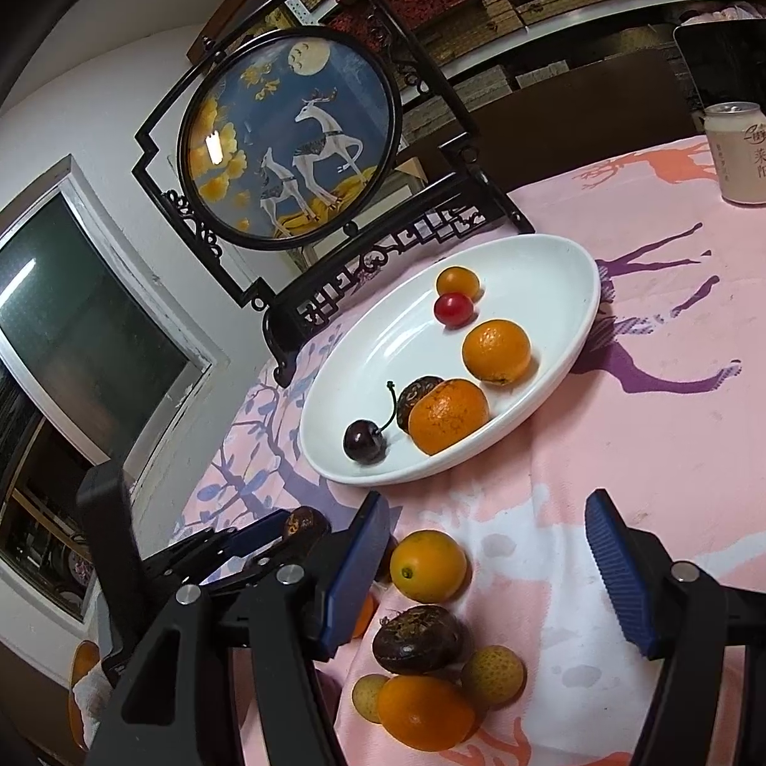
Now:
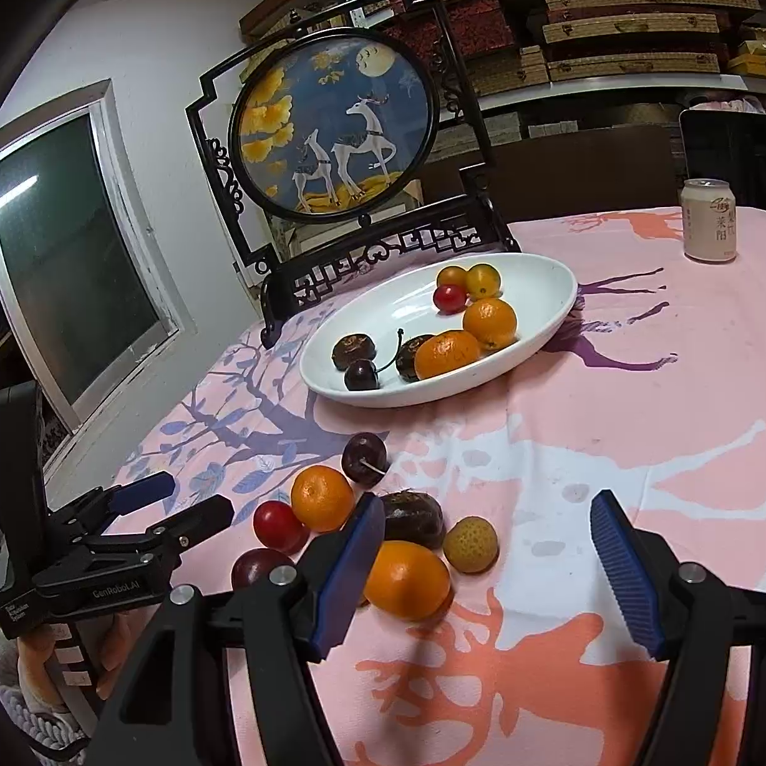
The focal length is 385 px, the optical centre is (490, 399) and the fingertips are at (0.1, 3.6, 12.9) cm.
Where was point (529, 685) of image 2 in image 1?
out of view
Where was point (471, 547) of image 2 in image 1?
[490, 688]
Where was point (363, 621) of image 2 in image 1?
[393, 742]
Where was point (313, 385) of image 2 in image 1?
[313, 463]
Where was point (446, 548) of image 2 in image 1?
[466, 684]
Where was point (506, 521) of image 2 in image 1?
[534, 640]
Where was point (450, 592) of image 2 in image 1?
[475, 722]
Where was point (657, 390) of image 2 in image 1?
[718, 422]
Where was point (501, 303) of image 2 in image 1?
[506, 325]
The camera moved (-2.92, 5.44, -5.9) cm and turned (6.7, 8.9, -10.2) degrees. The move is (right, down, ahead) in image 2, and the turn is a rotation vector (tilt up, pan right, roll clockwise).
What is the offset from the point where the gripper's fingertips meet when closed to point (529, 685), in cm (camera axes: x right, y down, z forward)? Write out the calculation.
Same point in image 1: out of view, so can't triangulate
Depth ≈ 11.8 cm
Right of the camera ≈ 1.5 cm
Down from the camera ≈ 11.1 cm
Offset = (right, down, depth) − fingertips = (1.5, 11.1, 11.8) − (0.1, 3.6, 12.9) = (1.4, 7.5, -1.1) cm
Is that point where the fingertips would close? no
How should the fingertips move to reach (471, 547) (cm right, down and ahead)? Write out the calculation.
Same point in image 1: (490, 688)
Lens distortion: too large to triangulate
Depth ≈ 15.8 cm
Right of the camera ≈ -0.8 cm
Down from the camera ≈ 6.4 cm
Offset = (right, down, depth) − fingertips = (-0.8, 6.4, 15.8) − (0.1, 3.6, 12.9) = (-0.9, 2.8, 2.9) cm
Is that point where the fingertips would close? no
